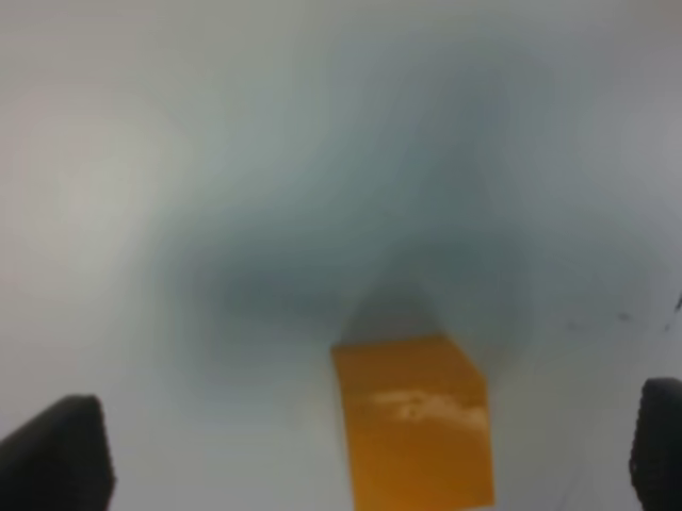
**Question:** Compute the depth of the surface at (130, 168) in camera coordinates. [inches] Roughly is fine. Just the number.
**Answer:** 8

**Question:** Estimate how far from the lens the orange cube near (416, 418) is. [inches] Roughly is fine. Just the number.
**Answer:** 7

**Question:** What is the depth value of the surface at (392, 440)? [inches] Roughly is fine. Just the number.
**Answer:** 7

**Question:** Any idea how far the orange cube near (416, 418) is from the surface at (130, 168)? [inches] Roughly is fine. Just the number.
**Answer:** 4

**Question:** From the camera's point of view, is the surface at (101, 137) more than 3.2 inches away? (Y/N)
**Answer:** Y

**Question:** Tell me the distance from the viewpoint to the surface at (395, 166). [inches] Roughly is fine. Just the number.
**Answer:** 8

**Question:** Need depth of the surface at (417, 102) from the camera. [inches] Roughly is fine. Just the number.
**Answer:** 8

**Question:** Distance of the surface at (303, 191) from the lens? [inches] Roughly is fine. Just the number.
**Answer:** 8

